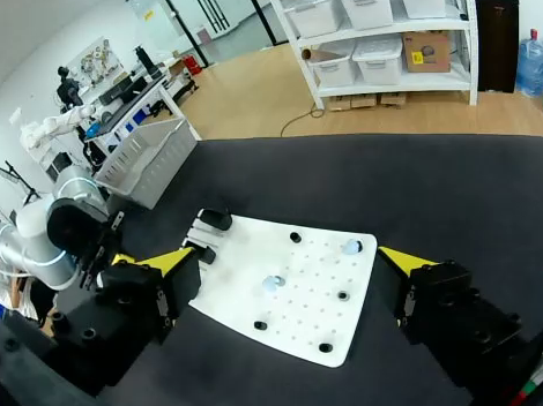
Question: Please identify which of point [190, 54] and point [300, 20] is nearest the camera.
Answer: Point [300, 20].

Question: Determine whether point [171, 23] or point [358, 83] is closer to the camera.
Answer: Point [358, 83].

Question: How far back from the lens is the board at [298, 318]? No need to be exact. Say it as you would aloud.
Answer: Twenty-five centimetres.

